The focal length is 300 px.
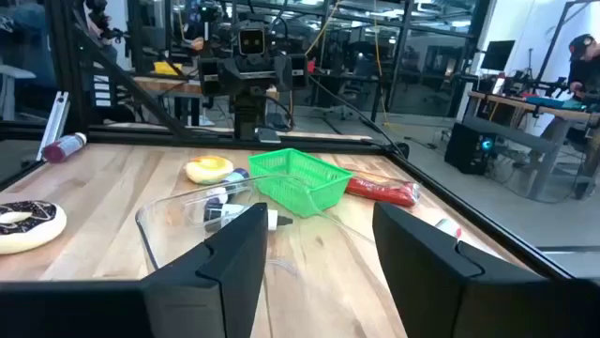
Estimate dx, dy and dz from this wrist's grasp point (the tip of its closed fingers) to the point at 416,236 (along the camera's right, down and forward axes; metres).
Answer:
(0.019, -0.001, -0.032)

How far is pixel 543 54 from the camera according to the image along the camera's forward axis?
3492mm

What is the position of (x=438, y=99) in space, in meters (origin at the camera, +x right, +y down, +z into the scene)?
(2.256, -1.061, 4.898)

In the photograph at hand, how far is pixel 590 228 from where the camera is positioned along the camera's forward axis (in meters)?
2.391

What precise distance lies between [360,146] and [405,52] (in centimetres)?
446.9

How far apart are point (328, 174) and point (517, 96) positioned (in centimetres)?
371.6

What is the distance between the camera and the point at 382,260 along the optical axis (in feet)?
0.315

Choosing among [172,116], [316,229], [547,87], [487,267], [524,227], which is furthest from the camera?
[547,87]

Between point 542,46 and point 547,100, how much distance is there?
1152mm

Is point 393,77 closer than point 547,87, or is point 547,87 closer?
point 547,87

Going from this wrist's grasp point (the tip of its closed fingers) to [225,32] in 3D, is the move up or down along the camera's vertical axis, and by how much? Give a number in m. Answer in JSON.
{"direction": "up", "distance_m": 0.251}

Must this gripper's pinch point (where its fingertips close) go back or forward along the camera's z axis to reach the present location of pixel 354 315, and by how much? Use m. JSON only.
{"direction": "forward", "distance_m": 0.195}

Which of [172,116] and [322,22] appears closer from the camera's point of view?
[172,116]

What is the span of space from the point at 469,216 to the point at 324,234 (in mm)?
268

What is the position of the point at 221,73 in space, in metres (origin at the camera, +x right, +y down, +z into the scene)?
(-0.126, -0.151, 0.500)

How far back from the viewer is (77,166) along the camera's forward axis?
1.793 feet

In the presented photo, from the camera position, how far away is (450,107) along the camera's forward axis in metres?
4.935

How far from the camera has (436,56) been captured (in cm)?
472.4

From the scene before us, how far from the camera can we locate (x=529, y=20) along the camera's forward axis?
3685mm

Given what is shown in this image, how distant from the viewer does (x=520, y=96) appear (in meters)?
3.263

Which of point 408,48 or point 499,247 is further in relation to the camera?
point 408,48

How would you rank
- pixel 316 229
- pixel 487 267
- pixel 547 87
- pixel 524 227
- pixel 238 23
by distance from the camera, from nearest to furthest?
pixel 487 267
pixel 316 229
pixel 238 23
pixel 524 227
pixel 547 87

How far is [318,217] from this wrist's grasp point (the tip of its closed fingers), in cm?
37.1

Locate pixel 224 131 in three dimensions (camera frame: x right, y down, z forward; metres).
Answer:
(-0.189, -0.087, 0.782)

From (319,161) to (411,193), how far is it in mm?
179

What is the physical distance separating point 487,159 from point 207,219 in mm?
3552

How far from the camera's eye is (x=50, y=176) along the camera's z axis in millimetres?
498
